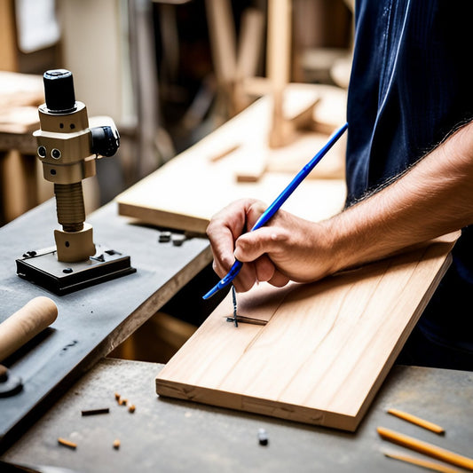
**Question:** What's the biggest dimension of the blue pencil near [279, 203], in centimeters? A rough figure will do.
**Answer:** 20 centimeters

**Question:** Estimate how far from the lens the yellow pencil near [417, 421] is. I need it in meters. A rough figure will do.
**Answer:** 0.80 meters

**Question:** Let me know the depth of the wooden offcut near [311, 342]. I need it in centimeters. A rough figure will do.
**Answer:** 87 centimeters

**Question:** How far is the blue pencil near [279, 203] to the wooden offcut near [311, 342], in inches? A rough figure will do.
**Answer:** 6 inches

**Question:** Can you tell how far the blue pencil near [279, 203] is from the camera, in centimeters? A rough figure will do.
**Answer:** 95 centimeters

